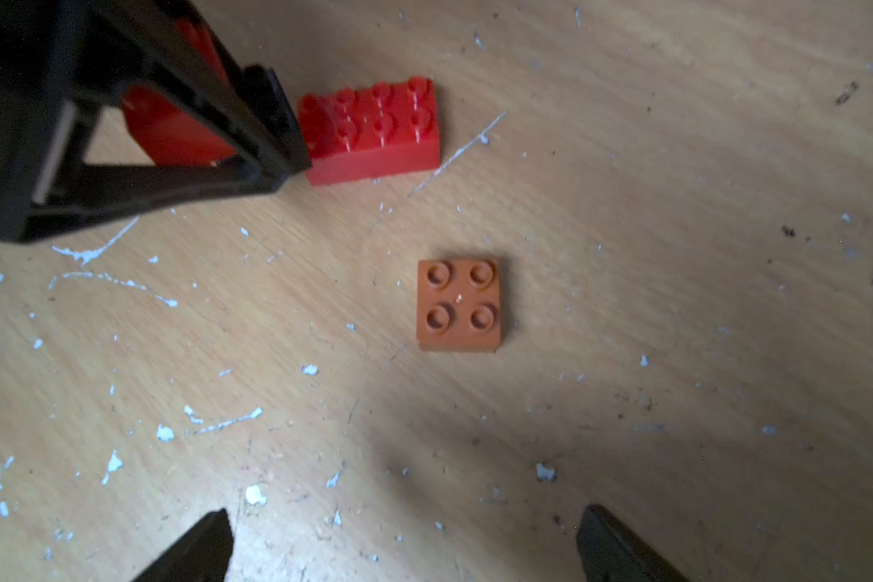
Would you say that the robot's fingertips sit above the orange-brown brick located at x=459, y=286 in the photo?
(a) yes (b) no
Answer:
b
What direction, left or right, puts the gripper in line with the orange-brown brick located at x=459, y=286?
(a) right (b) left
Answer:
a
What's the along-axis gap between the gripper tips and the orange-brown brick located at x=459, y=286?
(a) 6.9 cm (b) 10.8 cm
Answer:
a
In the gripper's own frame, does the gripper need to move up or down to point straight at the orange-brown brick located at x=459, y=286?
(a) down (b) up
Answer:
b
